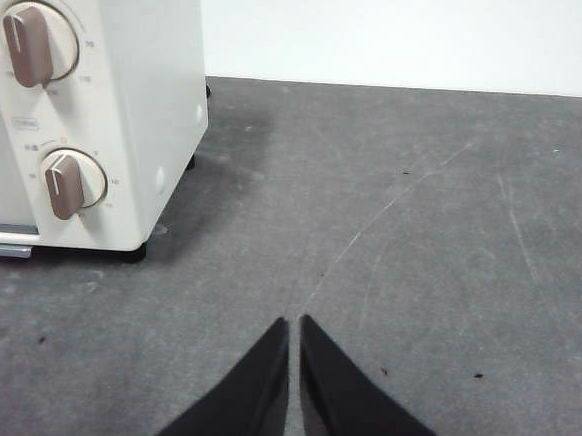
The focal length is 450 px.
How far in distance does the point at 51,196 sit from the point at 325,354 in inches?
7.89

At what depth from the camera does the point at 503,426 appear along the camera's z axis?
0.227 metres

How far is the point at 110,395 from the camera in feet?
0.755

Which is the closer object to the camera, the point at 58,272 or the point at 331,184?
the point at 58,272

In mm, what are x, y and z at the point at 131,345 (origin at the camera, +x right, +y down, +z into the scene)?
(-91, 73, 257)

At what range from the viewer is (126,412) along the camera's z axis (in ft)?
0.731

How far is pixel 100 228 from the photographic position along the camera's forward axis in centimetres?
27.4

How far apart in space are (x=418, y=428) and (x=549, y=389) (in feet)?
0.729

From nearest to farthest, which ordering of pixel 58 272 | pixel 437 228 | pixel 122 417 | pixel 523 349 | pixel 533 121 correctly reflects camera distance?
pixel 122 417 → pixel 523 349 → pixel 58 272 → pixel 437 228 → pixel 533 121

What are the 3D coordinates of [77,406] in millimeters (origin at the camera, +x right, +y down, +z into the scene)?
(-106, 94, 224)

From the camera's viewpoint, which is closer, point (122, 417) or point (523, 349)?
point (122, 417)

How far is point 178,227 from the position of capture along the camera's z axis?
356 mm

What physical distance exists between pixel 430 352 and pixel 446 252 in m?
0.104

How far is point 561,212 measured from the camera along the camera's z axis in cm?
40.3

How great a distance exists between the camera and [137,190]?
10.43 inches

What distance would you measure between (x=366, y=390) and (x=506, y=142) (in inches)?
20.54

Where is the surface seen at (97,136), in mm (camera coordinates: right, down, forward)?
(-103, -43, 241)

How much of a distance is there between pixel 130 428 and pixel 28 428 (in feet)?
0.155

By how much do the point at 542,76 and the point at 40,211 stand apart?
68.5 cm

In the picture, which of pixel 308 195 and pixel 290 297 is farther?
pixel 308 195

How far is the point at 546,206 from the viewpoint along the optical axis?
41.2cm

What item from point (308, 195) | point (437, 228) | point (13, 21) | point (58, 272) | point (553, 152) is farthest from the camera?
point (553, 152)

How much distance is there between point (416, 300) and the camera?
0.299m
